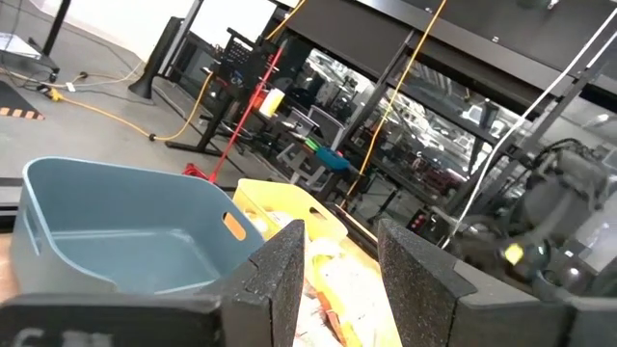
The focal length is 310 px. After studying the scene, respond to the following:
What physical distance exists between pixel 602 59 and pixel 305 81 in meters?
2.724

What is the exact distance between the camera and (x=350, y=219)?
87.7cm

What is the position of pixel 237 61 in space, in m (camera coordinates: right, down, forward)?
(-0.520, -0.813, 2.191)

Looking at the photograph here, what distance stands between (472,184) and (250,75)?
5.425 feet

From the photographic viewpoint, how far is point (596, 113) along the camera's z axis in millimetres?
2743

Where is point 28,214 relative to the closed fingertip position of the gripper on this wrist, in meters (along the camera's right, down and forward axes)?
(-0.215, 0.008, 0.114)

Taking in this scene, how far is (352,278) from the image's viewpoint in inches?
14.50

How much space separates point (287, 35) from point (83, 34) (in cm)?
230.5

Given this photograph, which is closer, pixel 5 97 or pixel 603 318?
pixel 603 318

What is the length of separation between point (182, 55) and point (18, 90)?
6.133 ft

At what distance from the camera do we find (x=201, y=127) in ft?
11.133

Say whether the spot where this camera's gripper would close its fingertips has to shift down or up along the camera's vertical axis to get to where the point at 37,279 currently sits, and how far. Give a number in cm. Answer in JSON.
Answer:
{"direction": "down", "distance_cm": 5.2}

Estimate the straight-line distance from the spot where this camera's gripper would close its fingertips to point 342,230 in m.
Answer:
0.502

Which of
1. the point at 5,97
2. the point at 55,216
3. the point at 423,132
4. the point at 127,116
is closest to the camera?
the point at 55,216

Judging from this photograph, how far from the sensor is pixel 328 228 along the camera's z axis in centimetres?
61.5

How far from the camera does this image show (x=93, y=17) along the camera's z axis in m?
3.342

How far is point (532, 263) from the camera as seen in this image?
40.6cm

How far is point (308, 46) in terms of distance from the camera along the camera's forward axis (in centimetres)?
367.2

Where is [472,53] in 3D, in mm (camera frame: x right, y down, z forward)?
(1491, -1138, 2859)

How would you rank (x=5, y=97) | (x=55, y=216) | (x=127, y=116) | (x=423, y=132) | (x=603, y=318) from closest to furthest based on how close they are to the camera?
1. (x=603, y=318)
2. (x=55, y=216)
3. (x=5, y=97)
4. (x=127, y=116)
5. (x=423, y=132)

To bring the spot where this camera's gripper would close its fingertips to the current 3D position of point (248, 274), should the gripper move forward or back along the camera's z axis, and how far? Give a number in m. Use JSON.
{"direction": "back", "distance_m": 0.043}

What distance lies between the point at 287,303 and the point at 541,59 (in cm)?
340.5

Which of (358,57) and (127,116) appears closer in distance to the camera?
(127,116)

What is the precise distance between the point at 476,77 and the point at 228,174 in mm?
2453

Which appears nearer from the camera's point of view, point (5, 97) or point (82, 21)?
point (5, 97)

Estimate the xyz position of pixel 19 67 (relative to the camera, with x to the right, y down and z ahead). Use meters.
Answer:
(-2.071, -0.772, 2.196)

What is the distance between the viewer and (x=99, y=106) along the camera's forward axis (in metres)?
2.472
